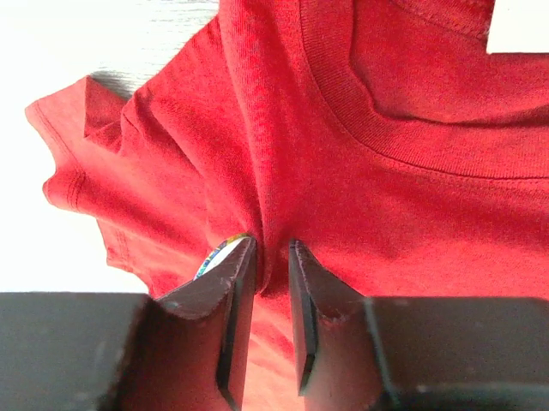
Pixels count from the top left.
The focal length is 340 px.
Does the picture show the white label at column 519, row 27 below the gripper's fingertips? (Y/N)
N.

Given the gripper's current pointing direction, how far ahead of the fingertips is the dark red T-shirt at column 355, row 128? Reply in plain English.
The along-axis distance from the fingertips to the dark red T-shirt works out to 3.1 centimeters.

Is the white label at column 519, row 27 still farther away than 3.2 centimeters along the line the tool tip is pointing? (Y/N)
N

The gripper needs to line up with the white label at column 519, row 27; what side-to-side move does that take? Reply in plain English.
Measured left/right from the fingertips, the white label at column 519, row 27 sits 7.4 centimeters to the right.

